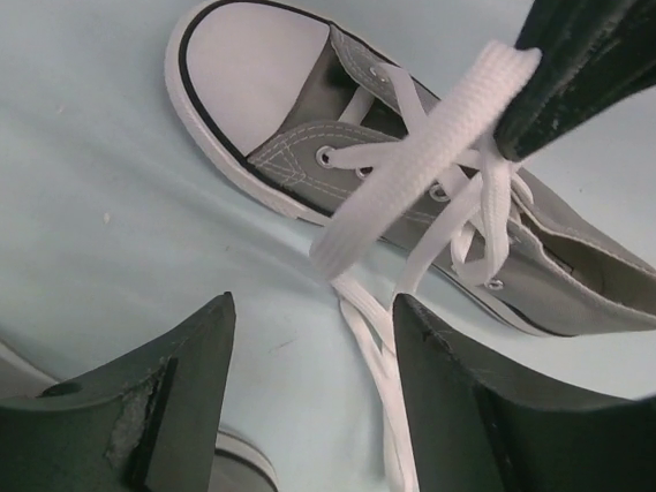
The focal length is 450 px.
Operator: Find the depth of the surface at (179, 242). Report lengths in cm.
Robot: 21.0 cm
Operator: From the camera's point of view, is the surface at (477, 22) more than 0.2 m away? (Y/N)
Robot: Y
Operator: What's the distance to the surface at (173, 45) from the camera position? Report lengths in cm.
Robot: 18.0 cm
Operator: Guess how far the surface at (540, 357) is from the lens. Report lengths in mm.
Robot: 263 mm
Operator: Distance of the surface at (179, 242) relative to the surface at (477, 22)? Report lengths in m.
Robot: 0.205 m
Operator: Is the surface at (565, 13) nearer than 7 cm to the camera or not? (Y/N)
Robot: N
